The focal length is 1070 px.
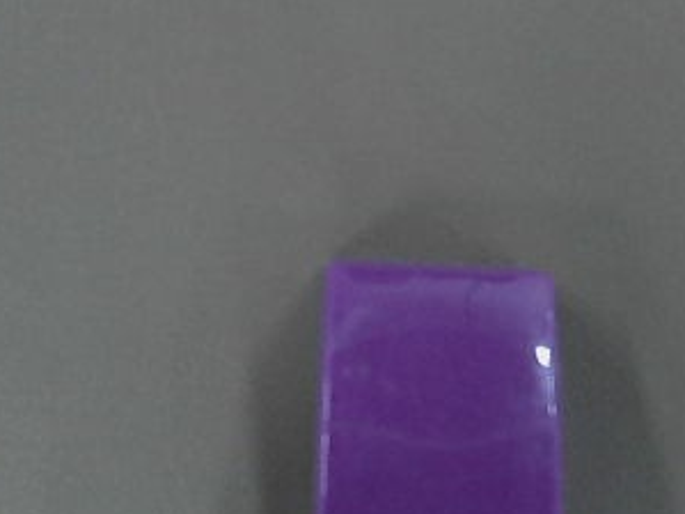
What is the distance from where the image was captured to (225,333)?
6.54 inches

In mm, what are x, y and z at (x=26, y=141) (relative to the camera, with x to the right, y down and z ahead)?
(-49, -18, 164)

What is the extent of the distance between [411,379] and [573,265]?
0.135ft

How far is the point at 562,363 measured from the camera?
166 mm

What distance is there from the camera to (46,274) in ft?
0.542

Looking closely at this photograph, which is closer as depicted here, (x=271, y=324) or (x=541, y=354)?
(x=541, y=354)

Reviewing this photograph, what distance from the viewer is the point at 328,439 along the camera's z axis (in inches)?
5.41

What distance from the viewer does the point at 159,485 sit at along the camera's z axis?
0.167 metres

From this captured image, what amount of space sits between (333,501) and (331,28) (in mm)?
72

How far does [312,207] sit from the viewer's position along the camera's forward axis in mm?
165

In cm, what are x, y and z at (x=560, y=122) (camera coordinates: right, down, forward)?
(3.3, -2.1, 16.6)

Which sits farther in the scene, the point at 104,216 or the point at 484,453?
the point at 104,216

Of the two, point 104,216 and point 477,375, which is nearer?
point 477,375

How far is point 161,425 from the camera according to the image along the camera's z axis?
0.546ft

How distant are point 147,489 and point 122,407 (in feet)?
0.045

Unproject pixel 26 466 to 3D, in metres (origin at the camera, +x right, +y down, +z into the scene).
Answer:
(-0.050, 0.033, 0.166)

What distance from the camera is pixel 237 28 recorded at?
16.4 centimetres

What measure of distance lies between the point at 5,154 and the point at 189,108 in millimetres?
30

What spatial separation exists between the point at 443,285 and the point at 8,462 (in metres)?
0.076

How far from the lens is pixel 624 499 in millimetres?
168
